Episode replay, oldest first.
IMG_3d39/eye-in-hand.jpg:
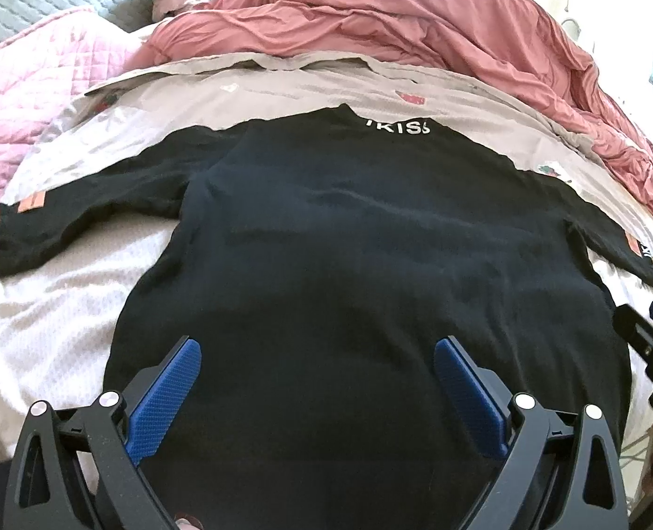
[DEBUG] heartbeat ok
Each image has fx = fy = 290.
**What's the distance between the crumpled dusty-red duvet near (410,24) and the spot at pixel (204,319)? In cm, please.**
72.7 cm or so.

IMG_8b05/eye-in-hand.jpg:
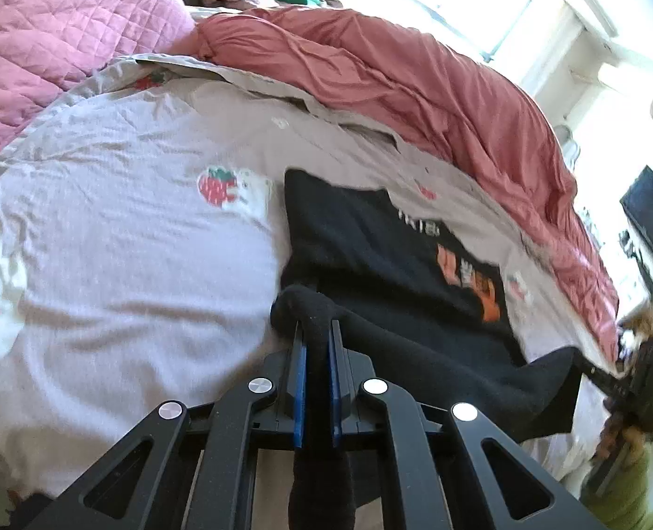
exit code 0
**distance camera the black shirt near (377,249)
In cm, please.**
It's 31.5 cm away.

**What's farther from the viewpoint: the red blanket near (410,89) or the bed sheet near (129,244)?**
The red blanket is farther.

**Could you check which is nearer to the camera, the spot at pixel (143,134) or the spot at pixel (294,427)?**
The spot at pixel (294,427), it seems.

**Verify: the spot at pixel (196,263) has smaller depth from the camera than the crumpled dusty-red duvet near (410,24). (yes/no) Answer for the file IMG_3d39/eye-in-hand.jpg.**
Yes

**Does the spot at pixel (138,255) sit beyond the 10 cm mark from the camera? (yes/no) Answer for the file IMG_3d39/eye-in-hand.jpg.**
Yes

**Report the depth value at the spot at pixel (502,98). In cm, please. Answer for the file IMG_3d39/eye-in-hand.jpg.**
It's about 48.2 cm away.

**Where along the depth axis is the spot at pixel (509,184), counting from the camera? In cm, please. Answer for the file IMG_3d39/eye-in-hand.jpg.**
Close to 29.2 cm.

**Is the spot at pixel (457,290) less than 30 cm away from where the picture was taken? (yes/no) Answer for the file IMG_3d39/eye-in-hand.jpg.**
Yes

